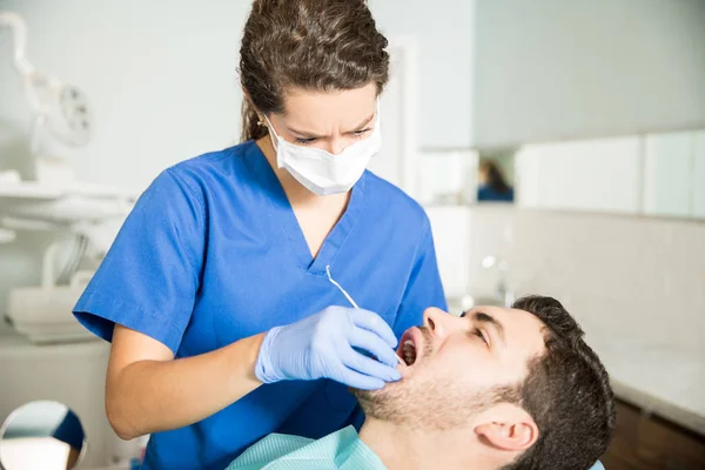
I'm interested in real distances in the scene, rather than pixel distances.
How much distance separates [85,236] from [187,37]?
48.5 inches

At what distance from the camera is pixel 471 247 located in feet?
12.4

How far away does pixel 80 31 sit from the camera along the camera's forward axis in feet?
10.6

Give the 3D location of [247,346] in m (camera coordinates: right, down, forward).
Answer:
(-0.16, 0.17, 1.00)

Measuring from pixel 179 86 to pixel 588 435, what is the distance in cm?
278

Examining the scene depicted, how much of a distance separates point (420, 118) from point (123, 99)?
1583 mm

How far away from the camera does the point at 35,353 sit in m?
2.53

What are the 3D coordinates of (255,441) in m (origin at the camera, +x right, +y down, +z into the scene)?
(-0.18, 0.39, 1.28)

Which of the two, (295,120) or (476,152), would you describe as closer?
(295,120)

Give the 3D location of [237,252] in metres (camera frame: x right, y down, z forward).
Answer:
(-0.21, 0.03, 1.22)

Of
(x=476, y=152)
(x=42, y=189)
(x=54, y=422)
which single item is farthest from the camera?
(x=476, y=152)

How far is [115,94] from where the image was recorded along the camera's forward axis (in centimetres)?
330

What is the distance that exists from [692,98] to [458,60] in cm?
175

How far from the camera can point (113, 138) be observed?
3318 millimetres

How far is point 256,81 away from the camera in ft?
3.70

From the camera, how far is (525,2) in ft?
10.7

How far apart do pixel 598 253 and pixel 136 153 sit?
222 cm

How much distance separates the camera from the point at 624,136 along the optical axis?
2568mm

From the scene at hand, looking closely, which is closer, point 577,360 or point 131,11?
point 577,360

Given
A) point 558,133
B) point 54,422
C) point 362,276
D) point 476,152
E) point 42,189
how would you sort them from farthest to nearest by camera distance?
point 476,152
point 558,133
point 42,189
point 54,422
point 362,276

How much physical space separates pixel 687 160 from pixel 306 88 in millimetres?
1697

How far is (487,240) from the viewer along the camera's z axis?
359 cm

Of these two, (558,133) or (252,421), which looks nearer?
(252,421)
